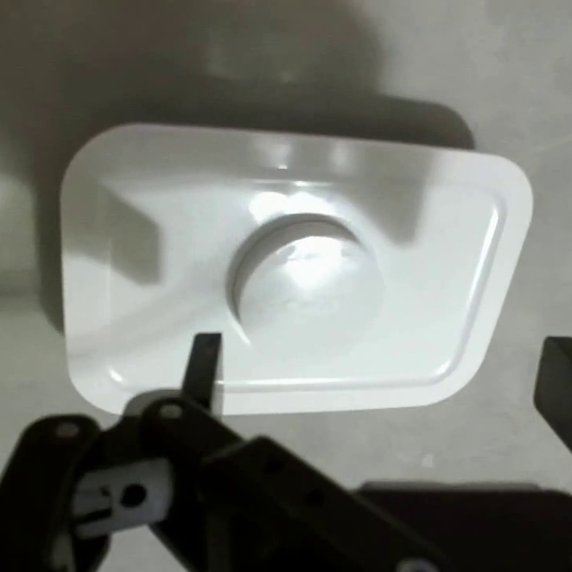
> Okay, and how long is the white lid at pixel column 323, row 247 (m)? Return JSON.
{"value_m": 0.175}
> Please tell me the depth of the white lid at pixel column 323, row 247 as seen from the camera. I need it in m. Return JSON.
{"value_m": 0.206}
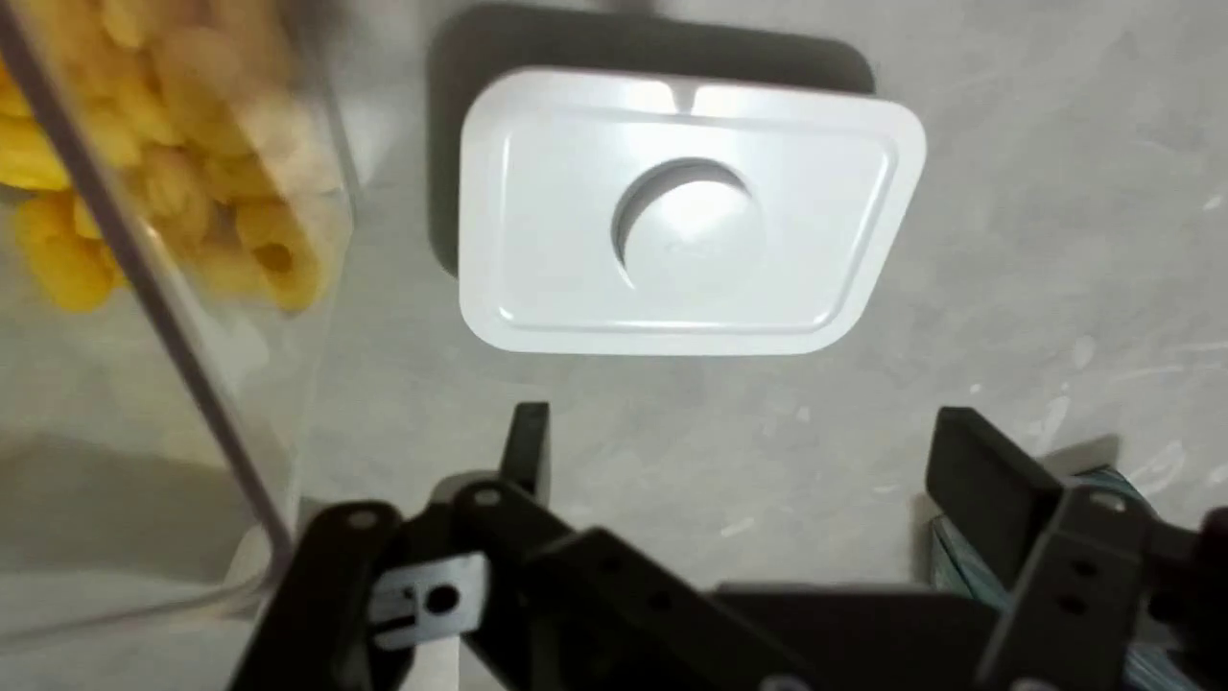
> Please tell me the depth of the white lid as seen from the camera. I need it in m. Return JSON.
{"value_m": 0.246}
